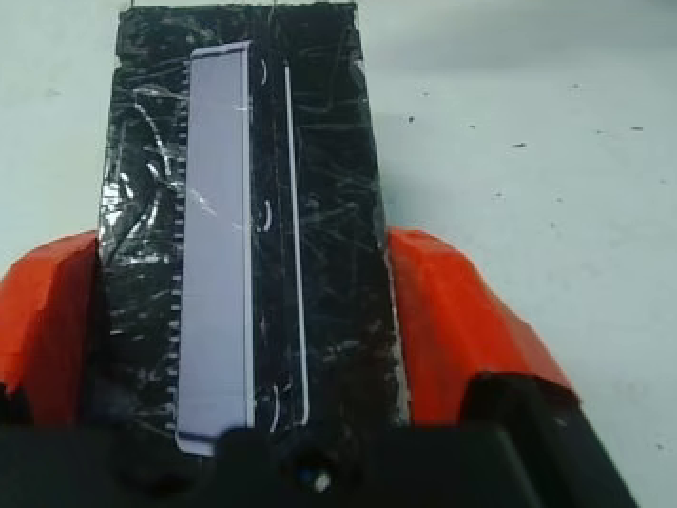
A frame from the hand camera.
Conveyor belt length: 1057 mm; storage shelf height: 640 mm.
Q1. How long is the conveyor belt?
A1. 1057 mm

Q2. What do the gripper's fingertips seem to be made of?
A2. They seem to be made of a soft, rubbery plastic.

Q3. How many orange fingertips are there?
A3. There are two orange fingertips.

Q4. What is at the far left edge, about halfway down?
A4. It is one of the gripper's orange fingers.

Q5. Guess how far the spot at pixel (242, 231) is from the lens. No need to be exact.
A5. 12 cm

